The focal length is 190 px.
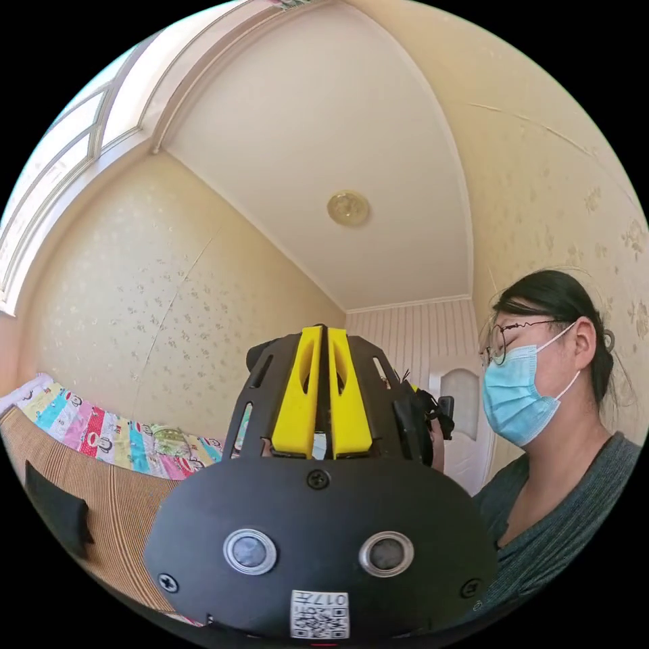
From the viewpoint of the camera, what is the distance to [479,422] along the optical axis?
2.06 m

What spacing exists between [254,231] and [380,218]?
1676 millimetres

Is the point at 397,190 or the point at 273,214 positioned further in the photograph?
the point at 273,214

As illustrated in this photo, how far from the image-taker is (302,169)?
1492 mm

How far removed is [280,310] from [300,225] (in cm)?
120.8

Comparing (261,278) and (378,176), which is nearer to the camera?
(378,176)

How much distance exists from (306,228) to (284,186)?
626mm

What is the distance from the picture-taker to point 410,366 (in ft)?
9.91

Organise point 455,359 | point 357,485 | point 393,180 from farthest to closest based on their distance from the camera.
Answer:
point 455,359 > point 393,180 > point 357,485

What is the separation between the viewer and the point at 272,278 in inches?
102.17

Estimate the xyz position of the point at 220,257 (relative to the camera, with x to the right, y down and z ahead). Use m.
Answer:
(-1.266, -0.876, 1.952)

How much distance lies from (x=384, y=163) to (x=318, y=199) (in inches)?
31.92

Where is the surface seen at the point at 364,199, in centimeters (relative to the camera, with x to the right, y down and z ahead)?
(38.7, -137.8, 170.4)

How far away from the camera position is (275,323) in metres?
2.63

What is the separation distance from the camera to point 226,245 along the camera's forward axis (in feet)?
6.58

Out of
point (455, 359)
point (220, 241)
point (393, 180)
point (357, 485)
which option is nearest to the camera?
point (357, 485)

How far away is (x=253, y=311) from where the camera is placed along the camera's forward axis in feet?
7.70

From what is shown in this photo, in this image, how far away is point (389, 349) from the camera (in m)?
3.31

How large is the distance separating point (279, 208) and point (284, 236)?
45.6 centimetres

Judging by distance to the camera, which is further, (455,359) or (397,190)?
(455,359)

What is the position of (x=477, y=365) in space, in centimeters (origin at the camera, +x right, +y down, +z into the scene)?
(242.5, 54.6, 248.2)

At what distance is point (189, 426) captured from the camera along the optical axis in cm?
153.9

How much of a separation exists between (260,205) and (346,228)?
3.622 feet
